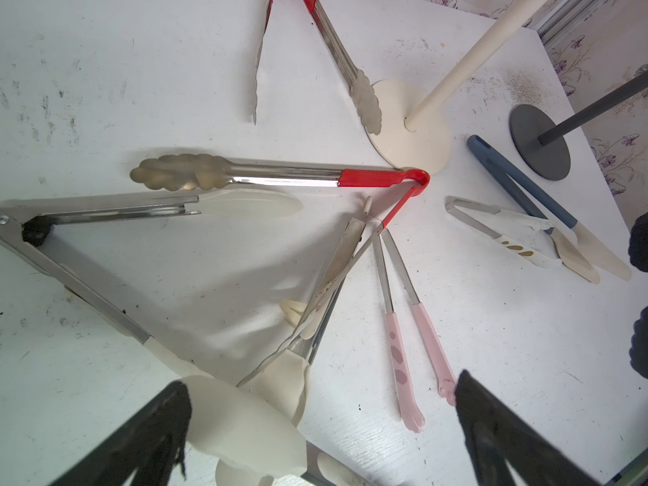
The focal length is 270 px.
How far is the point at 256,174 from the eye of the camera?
266 millimetres

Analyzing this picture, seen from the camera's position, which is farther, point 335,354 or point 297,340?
point 335,354

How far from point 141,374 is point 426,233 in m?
0.307

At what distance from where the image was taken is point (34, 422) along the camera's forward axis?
17.8 cm

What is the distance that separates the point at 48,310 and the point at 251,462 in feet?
0.588

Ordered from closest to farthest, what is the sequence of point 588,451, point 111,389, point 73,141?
point 111,389, point 73,141, point 588,451

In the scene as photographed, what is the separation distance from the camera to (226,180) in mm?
239

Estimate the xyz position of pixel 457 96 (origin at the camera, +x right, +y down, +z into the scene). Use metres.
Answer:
(0.210, -0.216, 0.427)

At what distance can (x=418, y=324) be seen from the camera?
287 mm

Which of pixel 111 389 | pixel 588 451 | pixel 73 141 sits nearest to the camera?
pixel 111 389

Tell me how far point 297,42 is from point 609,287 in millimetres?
582

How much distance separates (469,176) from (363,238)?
20.6 centimetres

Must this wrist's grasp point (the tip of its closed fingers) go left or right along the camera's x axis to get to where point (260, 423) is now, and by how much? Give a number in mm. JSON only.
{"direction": "left", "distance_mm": 35}

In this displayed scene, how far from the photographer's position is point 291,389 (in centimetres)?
19.4

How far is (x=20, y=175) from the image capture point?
209 millimetres

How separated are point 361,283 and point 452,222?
0.158m

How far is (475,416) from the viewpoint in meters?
0.085

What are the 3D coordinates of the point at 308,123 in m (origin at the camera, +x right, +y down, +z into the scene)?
(-0.018, -0.130, 0.314)

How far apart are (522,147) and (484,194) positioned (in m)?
0.141

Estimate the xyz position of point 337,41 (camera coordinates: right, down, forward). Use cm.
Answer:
(1.7, -23.7, 34.0)

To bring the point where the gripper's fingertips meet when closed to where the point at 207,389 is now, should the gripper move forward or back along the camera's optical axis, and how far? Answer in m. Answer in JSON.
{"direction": "forward", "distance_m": 0.044}

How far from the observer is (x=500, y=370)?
31.8 cm

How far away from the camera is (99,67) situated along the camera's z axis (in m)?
0.250

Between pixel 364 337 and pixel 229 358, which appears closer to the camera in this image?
pixel 229 358

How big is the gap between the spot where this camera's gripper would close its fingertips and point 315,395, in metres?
0.164

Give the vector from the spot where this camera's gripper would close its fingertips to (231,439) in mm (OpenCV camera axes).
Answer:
(-45, 40, 37)
